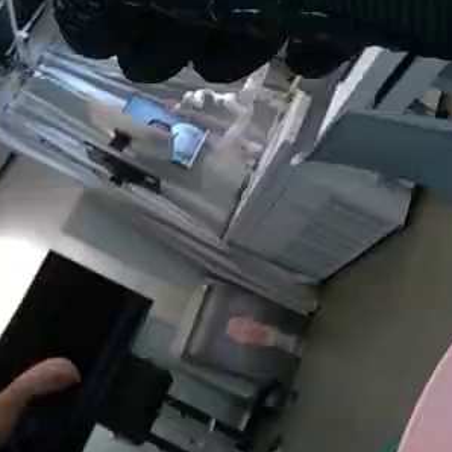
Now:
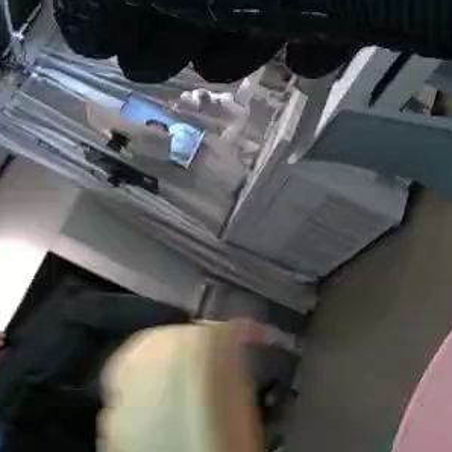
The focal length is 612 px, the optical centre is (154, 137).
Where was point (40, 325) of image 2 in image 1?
moved
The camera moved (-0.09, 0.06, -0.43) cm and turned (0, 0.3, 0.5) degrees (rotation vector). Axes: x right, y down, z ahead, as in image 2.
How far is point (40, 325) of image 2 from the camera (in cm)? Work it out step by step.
Match in image 1: it moved, so can't triangulate
Estimated depth ~ 23.0 cm
